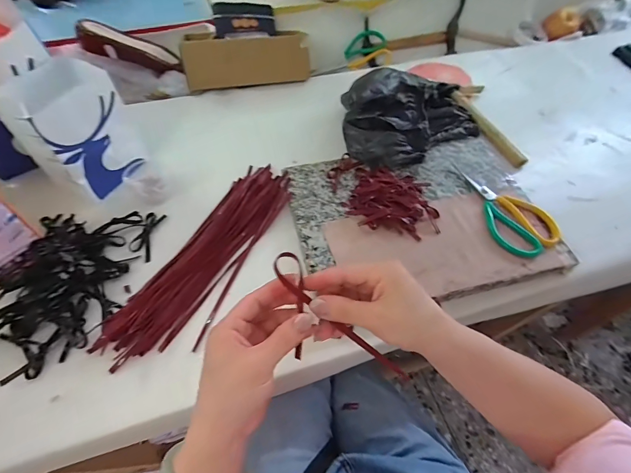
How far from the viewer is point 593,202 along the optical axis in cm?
79.1

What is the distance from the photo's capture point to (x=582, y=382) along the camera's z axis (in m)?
1.126

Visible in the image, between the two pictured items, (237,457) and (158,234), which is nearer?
(237,457)

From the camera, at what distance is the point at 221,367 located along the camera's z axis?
0.839 feet

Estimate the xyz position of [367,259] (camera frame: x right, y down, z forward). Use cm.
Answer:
(7.3, 3.3, 46.9)

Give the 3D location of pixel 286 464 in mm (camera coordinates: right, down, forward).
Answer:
(-37, 291, 424)

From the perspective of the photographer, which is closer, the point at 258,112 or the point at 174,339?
the point at 174,339

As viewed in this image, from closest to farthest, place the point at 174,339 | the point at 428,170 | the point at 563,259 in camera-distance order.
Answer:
the point at 174,339, the point at 563,259, the point at 428,170

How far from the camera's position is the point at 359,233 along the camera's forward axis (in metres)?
0.487

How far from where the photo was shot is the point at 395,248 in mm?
480

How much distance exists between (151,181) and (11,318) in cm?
24.3

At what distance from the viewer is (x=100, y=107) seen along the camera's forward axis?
1.574 feet

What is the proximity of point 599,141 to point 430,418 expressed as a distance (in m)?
0.849

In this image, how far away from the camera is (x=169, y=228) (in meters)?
0.518

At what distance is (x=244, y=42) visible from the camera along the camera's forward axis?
2.206 ft

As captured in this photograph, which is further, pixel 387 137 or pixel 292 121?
pixel 292 121

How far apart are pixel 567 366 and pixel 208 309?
127.3 centimetres

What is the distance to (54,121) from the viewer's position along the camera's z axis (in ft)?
1.421

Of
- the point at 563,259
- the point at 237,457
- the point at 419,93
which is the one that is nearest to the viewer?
the point at 237,457

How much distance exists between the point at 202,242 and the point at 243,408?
0.896 feet

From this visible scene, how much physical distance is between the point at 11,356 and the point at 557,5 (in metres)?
1.301

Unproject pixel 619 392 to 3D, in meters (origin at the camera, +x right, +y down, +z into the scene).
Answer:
(1.008, 0.517, 1.100)

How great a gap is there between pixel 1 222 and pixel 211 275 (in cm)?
28.6
